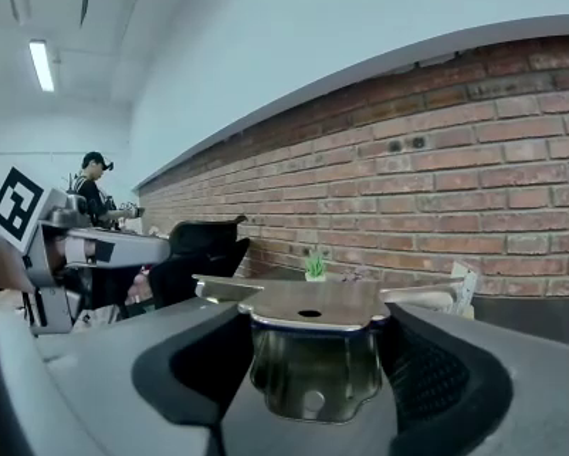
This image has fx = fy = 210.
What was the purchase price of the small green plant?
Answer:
The photograph does not show what the plant cost, so its price cannot be determined.
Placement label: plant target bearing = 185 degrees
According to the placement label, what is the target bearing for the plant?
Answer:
The target bearing for the plant is 185 degrees.
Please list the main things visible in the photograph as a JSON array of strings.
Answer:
["brick wall", "green plant", "person wearing a dark cap", "black chair", "black-and-white square marker", "ceiling light", "metal gripper part", "robot arm"]
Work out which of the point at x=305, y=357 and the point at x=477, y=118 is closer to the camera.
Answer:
the point at x=305, y=357
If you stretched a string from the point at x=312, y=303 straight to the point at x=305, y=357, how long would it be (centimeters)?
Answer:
approximately 2.6 cm
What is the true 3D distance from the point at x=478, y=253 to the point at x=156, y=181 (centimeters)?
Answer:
approximately 307.9 cm
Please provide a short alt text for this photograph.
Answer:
A wide-angle view past a metal gripper part shows a brick wall, a small green plant and a person in a dark cap.
